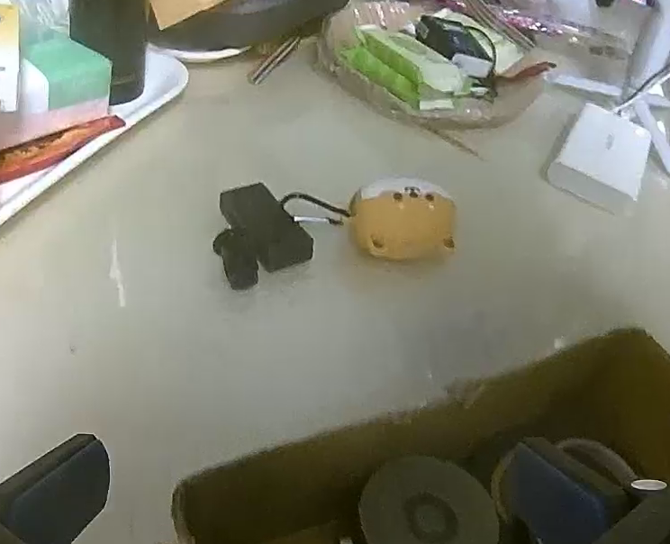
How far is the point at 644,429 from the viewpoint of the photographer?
303mm

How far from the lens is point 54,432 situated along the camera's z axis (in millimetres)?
293

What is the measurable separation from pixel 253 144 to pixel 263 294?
0.16 metres

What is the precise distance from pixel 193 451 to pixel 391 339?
0.439ft

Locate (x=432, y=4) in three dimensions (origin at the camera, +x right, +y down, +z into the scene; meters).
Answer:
(0.114, -0.309, 0.725)

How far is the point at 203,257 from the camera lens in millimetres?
402

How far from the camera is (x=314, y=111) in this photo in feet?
1.84

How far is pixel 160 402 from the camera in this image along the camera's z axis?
319 mm

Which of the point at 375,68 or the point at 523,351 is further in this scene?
the point at 375,68

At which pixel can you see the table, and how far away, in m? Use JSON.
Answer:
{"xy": [155, 340], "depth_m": 0.347}

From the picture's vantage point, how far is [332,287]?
15.83 inches

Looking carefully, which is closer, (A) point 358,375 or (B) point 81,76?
(A) point 358,375

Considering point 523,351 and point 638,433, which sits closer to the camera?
point 638,433

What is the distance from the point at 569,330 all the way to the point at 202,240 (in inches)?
9.51

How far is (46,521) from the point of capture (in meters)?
0.10

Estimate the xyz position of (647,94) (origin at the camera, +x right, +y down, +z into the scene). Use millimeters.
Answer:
(357, -203, 685)

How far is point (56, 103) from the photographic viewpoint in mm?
429

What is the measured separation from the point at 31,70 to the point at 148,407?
256 mm
